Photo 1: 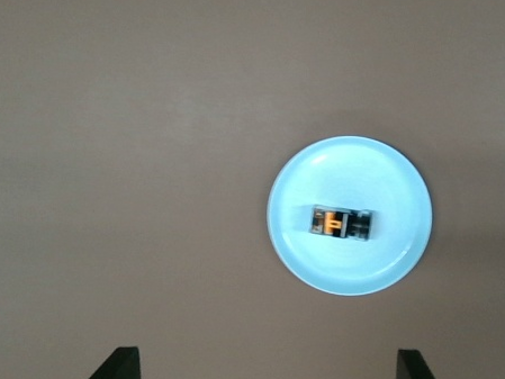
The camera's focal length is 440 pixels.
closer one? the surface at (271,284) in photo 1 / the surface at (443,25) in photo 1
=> The surface at (443,25) in photo 1
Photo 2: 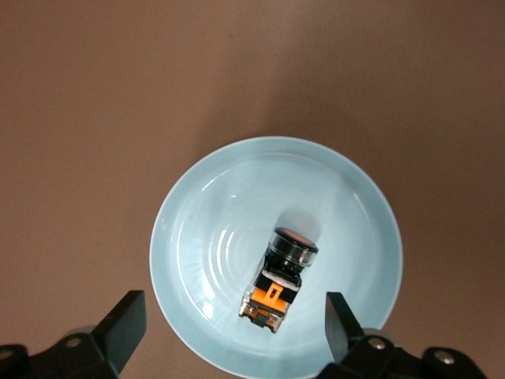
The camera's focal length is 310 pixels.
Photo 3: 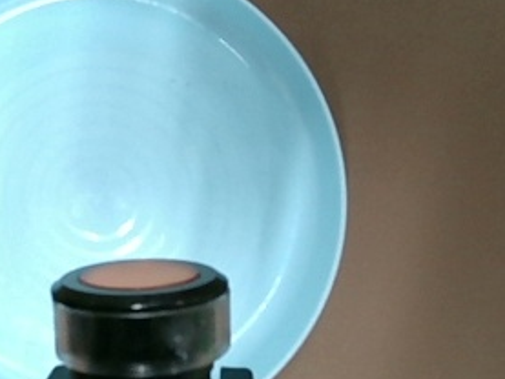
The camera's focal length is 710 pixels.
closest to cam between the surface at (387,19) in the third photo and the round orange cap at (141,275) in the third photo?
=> The round orange cap at (141,275) in the third photo
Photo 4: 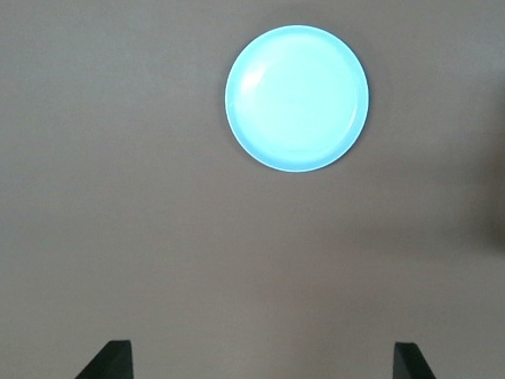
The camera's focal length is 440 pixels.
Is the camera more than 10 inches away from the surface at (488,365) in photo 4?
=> Yep
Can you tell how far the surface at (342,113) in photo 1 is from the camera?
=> Around 19.6 inches
